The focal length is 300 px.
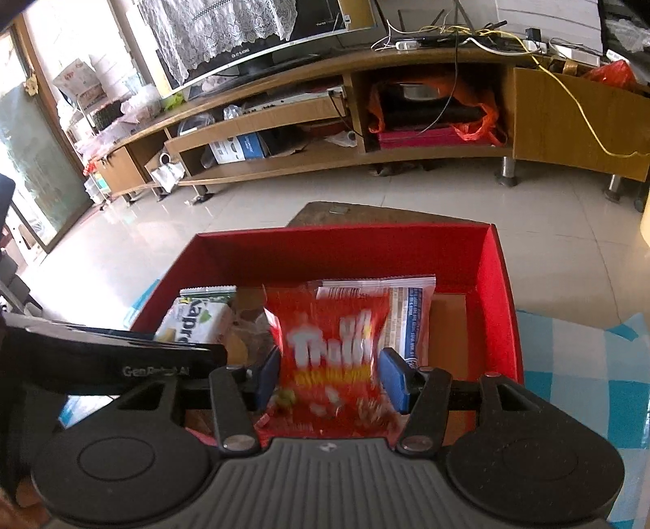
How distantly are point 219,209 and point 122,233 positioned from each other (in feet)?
2.235

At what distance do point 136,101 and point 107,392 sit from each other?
1.530m

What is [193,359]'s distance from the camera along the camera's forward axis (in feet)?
0.406

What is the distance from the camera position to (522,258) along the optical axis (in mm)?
563

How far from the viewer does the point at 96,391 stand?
0.263ft

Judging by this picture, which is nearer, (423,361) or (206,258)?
(423,361)

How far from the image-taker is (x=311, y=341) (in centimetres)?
13.5

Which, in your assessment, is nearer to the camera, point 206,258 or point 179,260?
point 179,260

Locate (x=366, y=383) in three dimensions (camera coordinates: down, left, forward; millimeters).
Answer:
(43, -17, 125)

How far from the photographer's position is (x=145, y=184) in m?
1.230

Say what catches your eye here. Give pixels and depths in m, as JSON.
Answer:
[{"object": "red bag", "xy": [333, 342], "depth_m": 0.134}]

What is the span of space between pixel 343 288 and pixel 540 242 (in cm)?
59.5

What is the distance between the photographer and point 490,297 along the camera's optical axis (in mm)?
194

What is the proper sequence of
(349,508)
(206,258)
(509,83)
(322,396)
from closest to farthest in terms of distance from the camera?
(349,508) < (322,396) < (206,258) < (509,83)

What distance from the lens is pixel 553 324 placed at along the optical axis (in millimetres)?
200

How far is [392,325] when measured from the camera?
0.665 ft

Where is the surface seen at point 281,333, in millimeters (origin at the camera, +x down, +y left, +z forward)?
(23, 21, 137)

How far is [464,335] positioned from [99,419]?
23.4 centimetres
